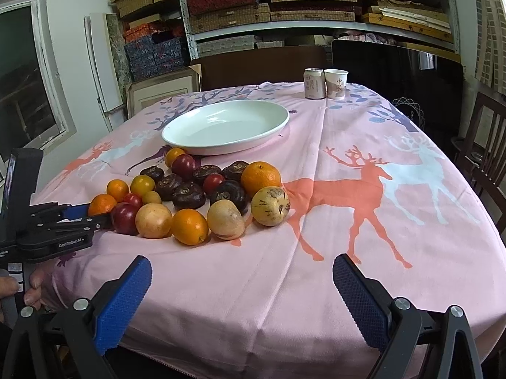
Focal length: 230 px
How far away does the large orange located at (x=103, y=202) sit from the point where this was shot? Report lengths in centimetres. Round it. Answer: ~25 centimetres.
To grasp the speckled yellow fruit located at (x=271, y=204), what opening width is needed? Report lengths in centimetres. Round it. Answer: ~4 centimetres.
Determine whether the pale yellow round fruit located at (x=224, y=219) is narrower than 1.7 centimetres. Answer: No.
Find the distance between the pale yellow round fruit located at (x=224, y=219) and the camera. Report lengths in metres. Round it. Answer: ~0.21 metres.
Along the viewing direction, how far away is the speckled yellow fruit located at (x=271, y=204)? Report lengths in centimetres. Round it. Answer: ~22 centimetres.
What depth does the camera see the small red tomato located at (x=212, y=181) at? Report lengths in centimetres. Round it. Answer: ~28 centimetres.
